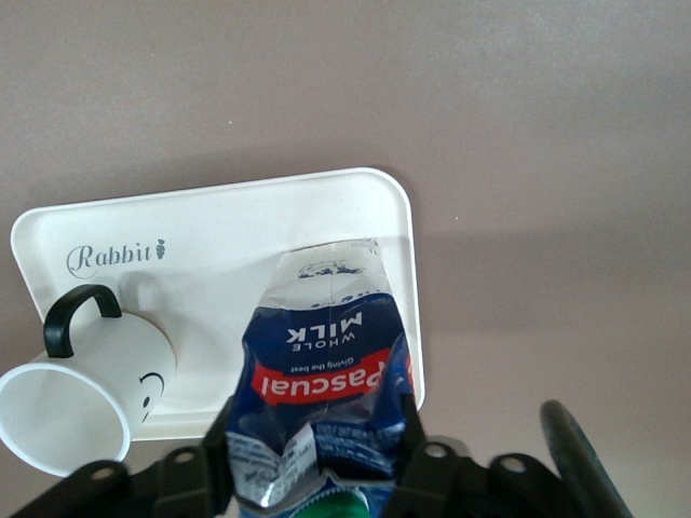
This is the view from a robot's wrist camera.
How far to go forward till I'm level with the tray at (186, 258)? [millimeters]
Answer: 165 millimetres.
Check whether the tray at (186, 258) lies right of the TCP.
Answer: No.
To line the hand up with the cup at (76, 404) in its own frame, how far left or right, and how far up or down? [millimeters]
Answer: Left: 195 millimetres; down: 67 millimetres.
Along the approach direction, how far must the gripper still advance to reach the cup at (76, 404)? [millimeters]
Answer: 147 millimetres.
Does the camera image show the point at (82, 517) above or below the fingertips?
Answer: Below.
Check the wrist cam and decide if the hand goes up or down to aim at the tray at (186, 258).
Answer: Up.
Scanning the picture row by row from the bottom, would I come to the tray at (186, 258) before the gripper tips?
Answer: No.
